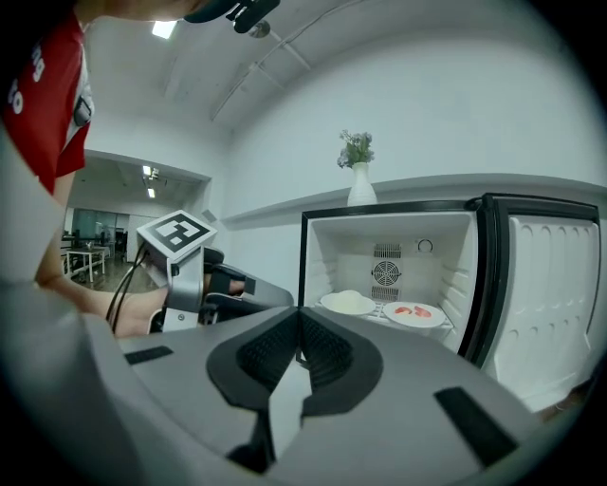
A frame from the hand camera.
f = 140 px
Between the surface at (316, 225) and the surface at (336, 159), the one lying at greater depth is the surface at (336, 159).
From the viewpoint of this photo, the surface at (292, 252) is 122.2 centimeters away.
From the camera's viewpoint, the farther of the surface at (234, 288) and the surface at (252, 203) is the surface at (252, 203).
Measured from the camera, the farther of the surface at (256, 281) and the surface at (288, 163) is the surface at (288, 163).
